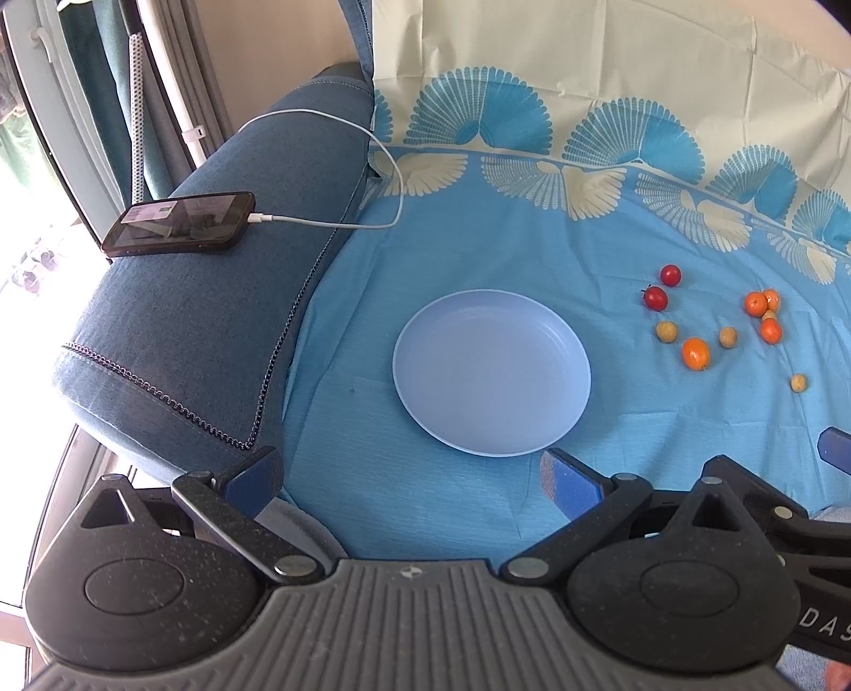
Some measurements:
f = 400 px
Does the pale blue plate located at (492, 420) surpass 30 cm in width? (Y/N)
Answer: N
Range to the phone located at (181, 224), in cm?
Answer: 30.6 cm
Find the real distance, not the image one, between the pale blue plate located at (492, 420) and the phone located at (181, 224). (Unit: cm)
Answer: 34.5 cm
